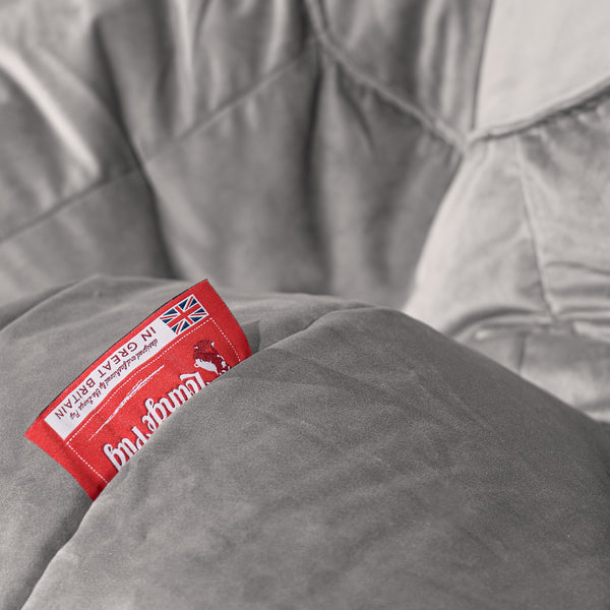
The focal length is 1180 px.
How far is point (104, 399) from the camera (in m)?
0.370
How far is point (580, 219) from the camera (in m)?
0.530
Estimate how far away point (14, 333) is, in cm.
42.2
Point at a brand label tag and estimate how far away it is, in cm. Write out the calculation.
Location: (139, 386)
Edges: (56, 460), (227, 307)
Size in pixels = sqrt((227 - 56)^2 + (460 - 307)^2) = 229 px
Actual size: about 7.3 cm
Distance = focal length * actual size / size in pixels = 1180 * 7.3 / 229 = 37.6 cm
